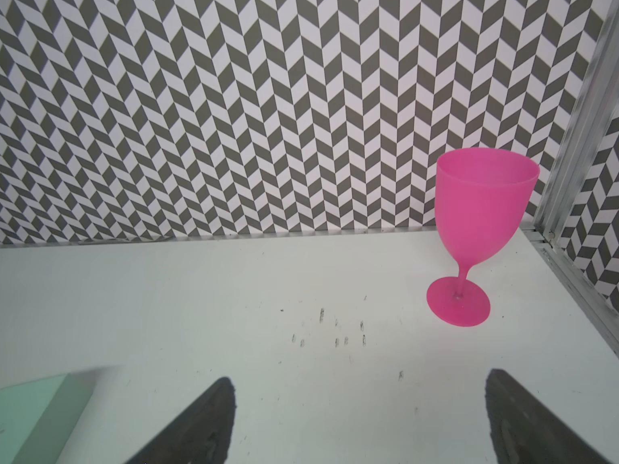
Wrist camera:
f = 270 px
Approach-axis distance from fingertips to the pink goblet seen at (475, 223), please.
about 15.4 cm

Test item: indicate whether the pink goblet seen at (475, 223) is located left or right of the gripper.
right

